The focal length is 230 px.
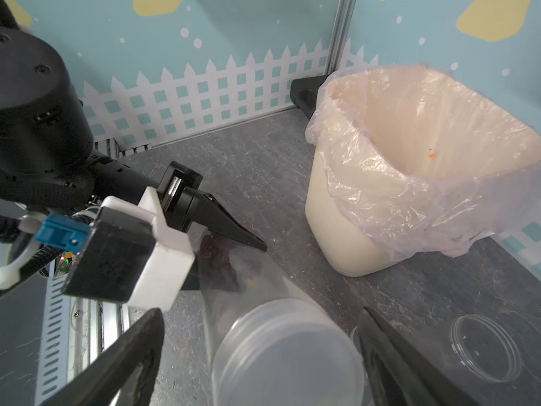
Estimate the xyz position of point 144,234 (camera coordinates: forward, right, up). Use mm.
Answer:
(98, -56, -13)

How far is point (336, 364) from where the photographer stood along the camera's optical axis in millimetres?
83

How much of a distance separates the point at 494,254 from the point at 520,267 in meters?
0.044

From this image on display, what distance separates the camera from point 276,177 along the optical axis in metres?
0.575

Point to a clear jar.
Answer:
[254,288]

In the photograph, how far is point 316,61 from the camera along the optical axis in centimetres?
75.9

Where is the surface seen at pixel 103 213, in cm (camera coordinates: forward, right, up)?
(9.6, -7.3, -0.4)

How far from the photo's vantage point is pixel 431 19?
51.2 centimetres

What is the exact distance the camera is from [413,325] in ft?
1.309

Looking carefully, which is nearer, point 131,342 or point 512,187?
point 131,342

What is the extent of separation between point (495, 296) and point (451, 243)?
0.326 metres

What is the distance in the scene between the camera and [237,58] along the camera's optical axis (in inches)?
24.93

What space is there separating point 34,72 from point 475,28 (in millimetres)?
683

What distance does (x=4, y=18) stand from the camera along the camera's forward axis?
12.4 cm

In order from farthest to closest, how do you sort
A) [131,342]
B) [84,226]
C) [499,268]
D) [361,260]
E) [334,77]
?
[499,268] → [361,260] → [334,77] → [84,226] → [131,342]

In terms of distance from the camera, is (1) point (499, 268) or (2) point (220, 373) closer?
(2) point (220, 373)

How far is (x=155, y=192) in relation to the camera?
161 millimetres

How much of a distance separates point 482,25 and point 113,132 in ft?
2.880
